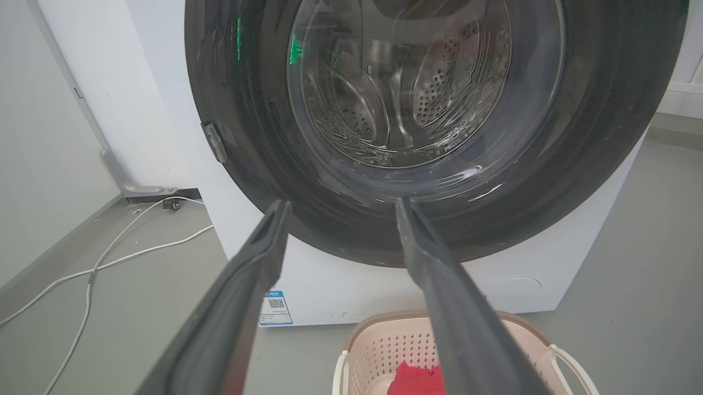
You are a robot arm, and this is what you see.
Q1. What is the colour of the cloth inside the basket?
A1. The cloth inside the basket is red.

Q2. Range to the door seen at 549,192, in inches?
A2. 13.1 inches

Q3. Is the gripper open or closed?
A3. The gripper is open.

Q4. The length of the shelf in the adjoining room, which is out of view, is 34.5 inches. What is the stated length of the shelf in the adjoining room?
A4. 34.5 inches

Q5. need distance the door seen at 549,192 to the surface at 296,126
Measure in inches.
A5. 13.0 inches

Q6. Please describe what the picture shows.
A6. The picture shows two gripper fingers in front of a white front-loading washing machine, with a light-coloured basket containing a red item on the grey floor below and white cables to the left.

